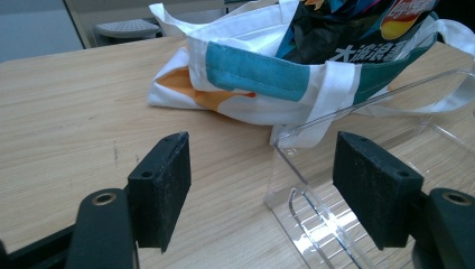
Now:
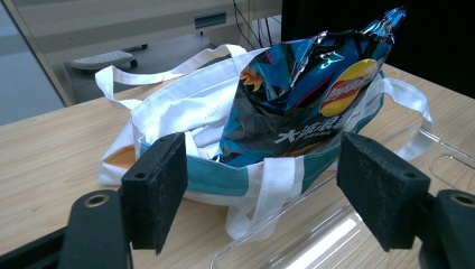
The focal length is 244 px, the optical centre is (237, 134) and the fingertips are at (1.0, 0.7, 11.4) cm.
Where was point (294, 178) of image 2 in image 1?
[351, 83]
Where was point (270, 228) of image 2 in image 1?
[322, 131]
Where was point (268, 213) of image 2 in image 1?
[324, 113]
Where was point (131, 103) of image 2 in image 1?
[185, 29]
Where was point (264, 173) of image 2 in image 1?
[326, 73]
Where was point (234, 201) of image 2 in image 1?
[282, 117]
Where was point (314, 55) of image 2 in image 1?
out of view
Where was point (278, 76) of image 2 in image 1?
out of view
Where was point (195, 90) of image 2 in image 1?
[241, 32]
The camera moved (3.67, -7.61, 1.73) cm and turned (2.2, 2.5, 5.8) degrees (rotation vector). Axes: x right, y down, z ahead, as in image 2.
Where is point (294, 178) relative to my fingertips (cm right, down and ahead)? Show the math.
Same point in image 1: (351, 83)
Lens distortion: small
Corrected for the turn = (351, 83) rotated by (-2.2, -2.5, -5.8) degrees = (332, 83)
Disparity in y = 83 − 178 = -95 px
Pixels from centre = 83 − 134 = -51 px
Depth = (focal length × move down − pixels from centre × move ahead) ÷ disparity = (244 × (-7.61) − (-51) × 1.73) ÷ (-95) = (-1856.84 − (-88.23)) ÷ (-95) = -1768.61 ÷ (-95) = 18.6 cm
Right of the camera = (x − centre x) × depth ÷ focal length = (294 − 237) × 18.6 ÷ 244 = 4.3 cm
Down from the camera = (y − centre y) × depth ÷ focal length = (178 − 134) × 18.6 ÷ 244 = 3.4 cm
From the fingertips = (right, down, depth) − fingertips = (4.3, 3.4, 18.6) − (1.0, 0.7, 11.4) = (3.3, 2.7, 7.2) cm
Is that point where the fingertips would close? no
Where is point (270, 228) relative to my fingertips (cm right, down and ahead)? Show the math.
Same point in image 1: (322, 131)
Lens distortion: small
Corrected for the turn = (322, 131) rotated by (-2.2, -2.5, -5.8) degrees = (310, 132)
Disparity in y = 132 − 228 = -96 px
Pixels from centre = 132 − 134 = -2 px
Depth = (focal length × move down − pixels from centre × move ahead) ÷ disparity = (244 × (-7.61) − (-2) × 1.73) ÷ (-96) = (-1856.84 − (-3.46)) ÷ (-96) = -1853.38 ÷ (-96) = 19.3 cm
Right of the camera = (x − centre x) × depth ÷ focal length = (270 − 237) × 19.3 ÷ 244 = 2.6 cm
Down from the camera = (y − centre y) × depth ÷ focal length = (228 − 134) × 19.3 ÷ 244 = 7.4 cm
From the fingertips = (right, down, depth) − fingertips = (2.6, 7.4, 19.3) − (1.0, 0.7, 11.4) = (1.6, 6.7, 7.9) cm
Is that point where the fingertips would close? no
